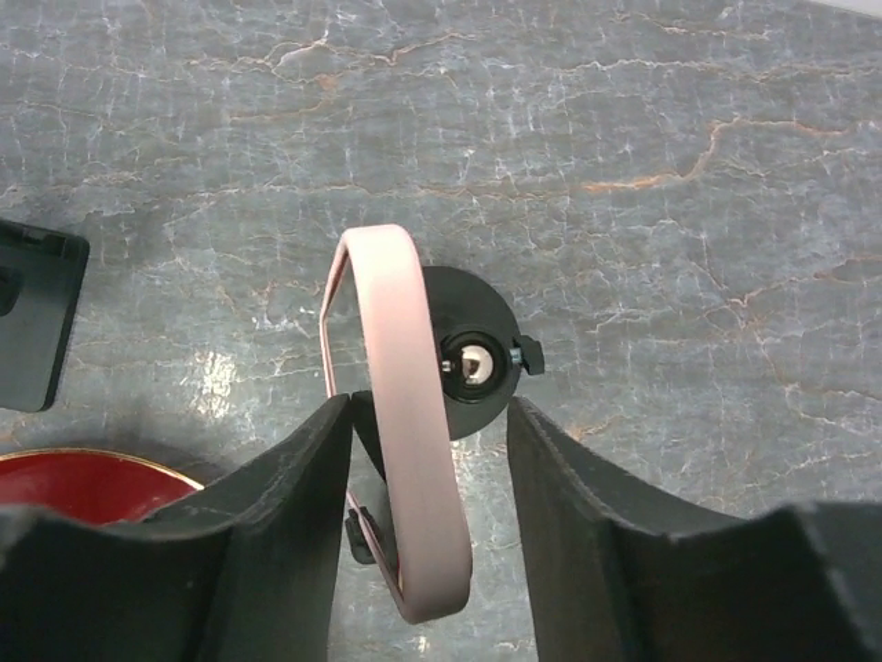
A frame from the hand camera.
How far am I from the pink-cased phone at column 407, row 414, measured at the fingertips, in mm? roughly 35 millimeters
